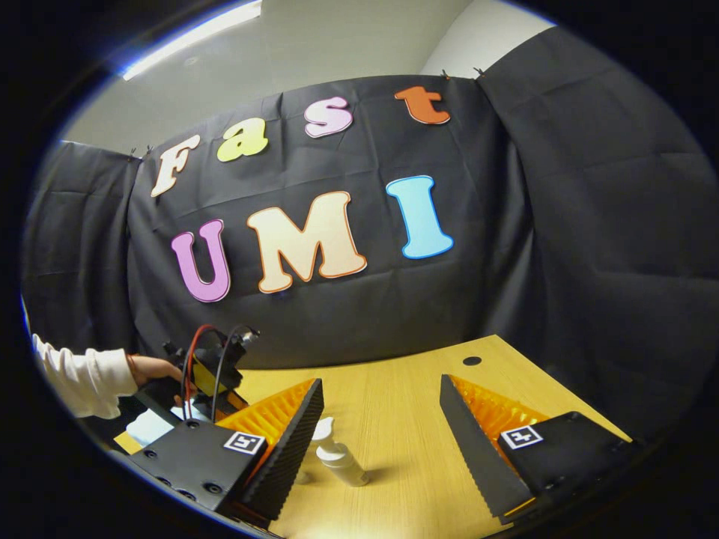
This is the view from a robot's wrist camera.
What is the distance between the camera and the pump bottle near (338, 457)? 218mm or so.
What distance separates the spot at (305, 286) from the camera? Estimated at 779mm.
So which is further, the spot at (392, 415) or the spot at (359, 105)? The spot at (359, 105), I'd say.
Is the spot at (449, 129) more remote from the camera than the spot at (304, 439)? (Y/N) Y
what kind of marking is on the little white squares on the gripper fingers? black and white tag-like codes
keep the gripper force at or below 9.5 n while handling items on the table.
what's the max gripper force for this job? 9.5 n
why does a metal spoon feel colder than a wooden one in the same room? metal conducts heat away from your hand faster than wood does.
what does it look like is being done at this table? it looks like grippers are being used to handle a bottle on the table.
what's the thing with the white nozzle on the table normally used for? dispensing liquid, like soap or lotion
